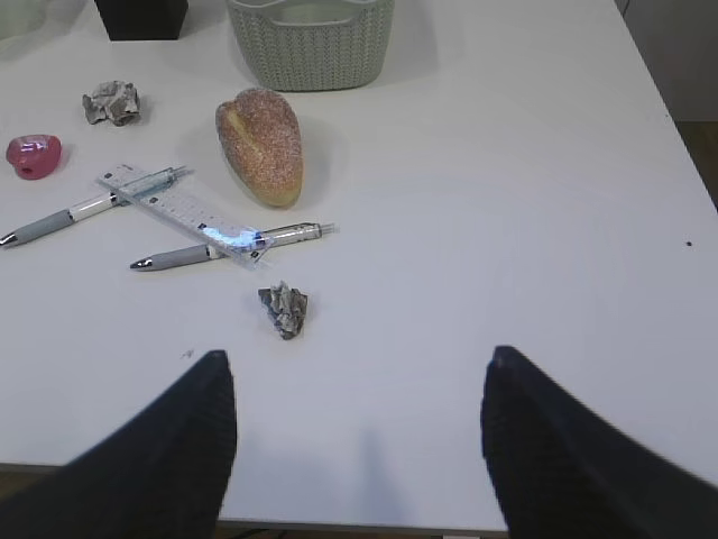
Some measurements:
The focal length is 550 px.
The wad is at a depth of 359 mm.
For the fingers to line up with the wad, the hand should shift 43 mm to the left.
